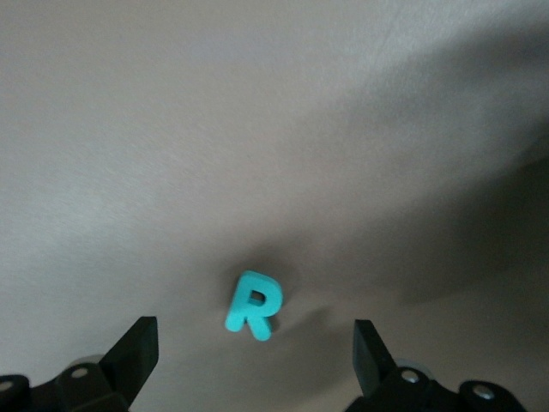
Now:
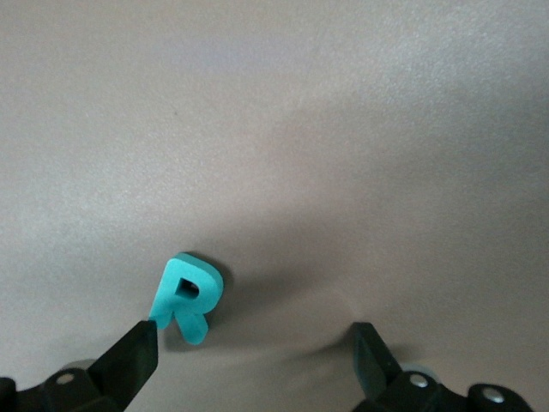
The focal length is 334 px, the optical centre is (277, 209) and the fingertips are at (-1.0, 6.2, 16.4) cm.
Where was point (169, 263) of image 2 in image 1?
[241, 279]
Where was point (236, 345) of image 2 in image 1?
[293, 338]
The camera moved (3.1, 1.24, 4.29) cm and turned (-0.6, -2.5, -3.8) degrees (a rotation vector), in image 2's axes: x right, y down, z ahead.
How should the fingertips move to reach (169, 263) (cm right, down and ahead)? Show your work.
Same point in image 1: (241, 279)
Lens distortion: small
Without the rotation = (241, 279) rotated by (0.6, 2.5, 3.8) degrees = (251, 273)
Shift in x = 251 − 169 = 82 px
Pixels from centre = 251 − 277 = -26 px
Depth = (focal length × move right − pixels from centre × move ahead) ÷ shift = (334 × 3.1 − (-26) × 4.29) ÷ 82 = (1035.4 − (-111.54)) ÷ 82 = 1146.94 ÷ 82 = 14.0 cm
Right of the camera = (x − centre x) × depth ÷ focal length = (169 − 277) × 14.0 ÷ 334 = -4.5 cm
Down from the camera = (y − centre y) × depth ÷ focal length = (263 − 209) × 14.0 ÷ 334 = 2.3 cm
From the fingertips = (right, down, depth) − fingertips = (-4.5, 2.3, 14.0) − (-1.0, 6.2, 16.4) = (-3.5, -3.9, -2.4) cm
If I closed now, would that point be between the fingertips? no
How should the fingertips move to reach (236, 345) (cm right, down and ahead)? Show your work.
Same point in image 1: (293, 338)
Lens distortion: small
Without the rotation = (293, 338) rotated by (0.6, 2.5, 3.8) degrees = (299, 336)
Shift in x = 299 − 236 = 63 px
Pixels from centre = 299 − 277 = 22 px
Depth = (focal length × move right − pixels from centre × move ahead) ÷ shift = (334 × 3.1 − 22 × 4.29) ÷ 63 = (1035.4 − 94.38) ÷ 63 = 941.02 ÷ 63 = 14.9 cm
Right of the camera = (x − centre x) × depth ÷ focal length = (236 − 277) × 14.9 ÷ 334 = -1.8 cm
Down from the camera = (y − centre y) × depth ÷ focal length = (345 − 209) × 14.9 ÷ 334 = 6.1 cm
From the fingertips = (right, down, depth) − fingertips = (-1.8, 6.1, 14.9) − (-1.0, 6.2, 16.4) = (-0.8, -0.1, -1.5) cm
If I closed now, would that point be between the fingertips? yes
